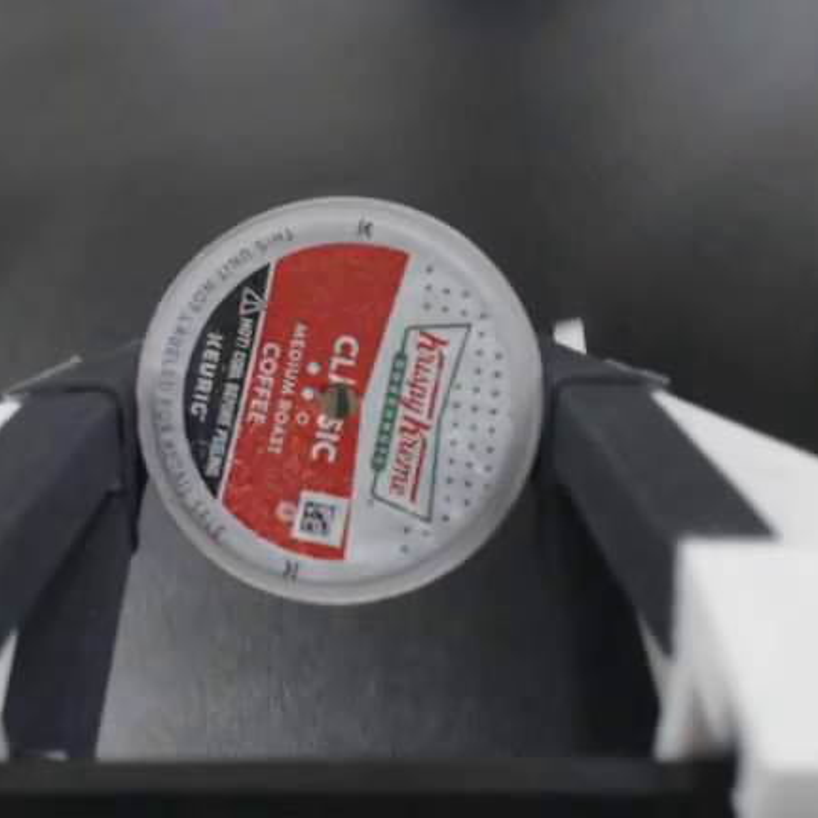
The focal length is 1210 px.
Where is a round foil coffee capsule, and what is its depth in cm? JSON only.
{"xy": [342, 371], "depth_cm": 11.3}
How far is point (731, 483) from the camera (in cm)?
7.8
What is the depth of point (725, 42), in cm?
43.8
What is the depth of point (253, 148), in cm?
45.0
